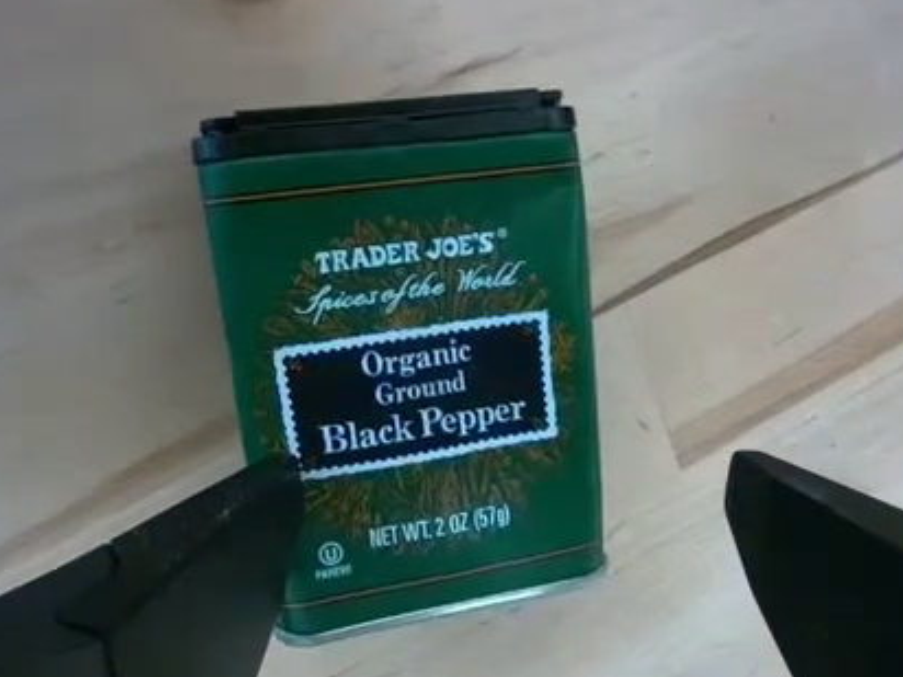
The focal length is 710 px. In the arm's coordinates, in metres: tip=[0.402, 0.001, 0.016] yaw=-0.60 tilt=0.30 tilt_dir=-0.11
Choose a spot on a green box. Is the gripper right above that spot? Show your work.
Green box: at (395, 207)
Spot straight below the gripper: (509, 475)
Gap right in the image ≈ -0.017 m
Gap up in the image ≈ 0.041 m
Image right, in the arm's axes = (cos(yaw), sin(yaw)) = (cos(-0.60), sin(-0.60)) = (0.825, -0.565)
Image up, in the arm's axes = (-sin(yaw), cos(yaw)) = (0.565, 0.825)
Move = gap right × image right + gap up × image up = -0.017 × (0.825, -0.565) + 0.041 × (0.565, 0.825) = (0.009, 0.043) m
Goal = tip + move = (0.402, 0.001) + (0.009, 0.043) = (0.411, 0.044) m
Distance to move = √(0.009² + 0.043²) = 0.044 m
Lined up (within 0.02 m)? 0.044 ≥ 0.02, so no
